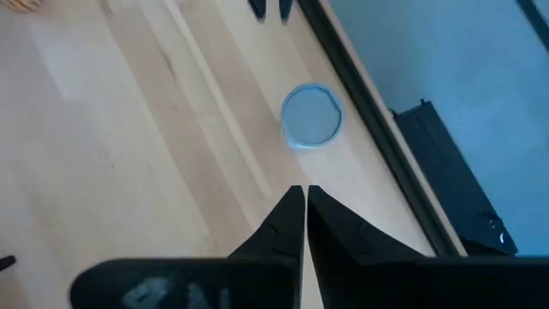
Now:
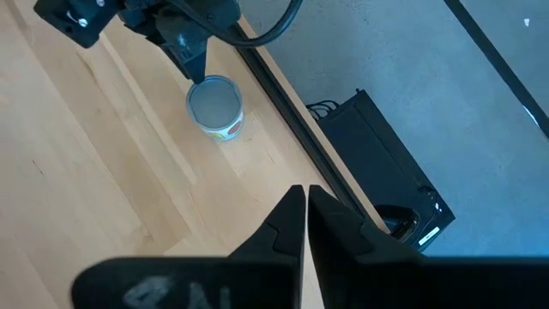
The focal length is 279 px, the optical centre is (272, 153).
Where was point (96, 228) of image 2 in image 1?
[162, 232]
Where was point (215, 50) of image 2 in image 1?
[302, 52]
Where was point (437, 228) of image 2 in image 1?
hidden
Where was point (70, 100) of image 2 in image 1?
[147, 94]
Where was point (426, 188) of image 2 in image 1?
[488, 215]
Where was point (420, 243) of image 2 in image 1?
hidden
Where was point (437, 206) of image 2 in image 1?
[502, 237]
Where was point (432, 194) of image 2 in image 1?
[495, 222]
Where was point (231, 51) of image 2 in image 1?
[319, 54]
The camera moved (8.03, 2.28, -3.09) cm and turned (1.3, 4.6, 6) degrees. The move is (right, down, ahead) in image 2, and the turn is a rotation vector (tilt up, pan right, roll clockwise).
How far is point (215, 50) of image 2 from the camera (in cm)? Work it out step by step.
Match in image 1: (302, 52)
Lens distortion: small
Without the rotation = (302, 52) rotated by (-1.3, -4.6, -6) degrees = (269, 58)
Shift in x = 269 − 215 = 54 px
Pixels from centre = 269 − 272 = -3 px
Depth = (focal length × move right − pixels from centre × move ahead) ÷ shift = (279 × 8.03 − (-3) × (-3.09)) ÷ 54 = (2240.37 − 9.27) ÷ 54 = 2231.1 ÷ 54 = 41.3 cm
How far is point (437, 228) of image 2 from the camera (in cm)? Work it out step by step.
Match in image 1: hidden, so can't triangulate
Depth ≈ 77.9 cm
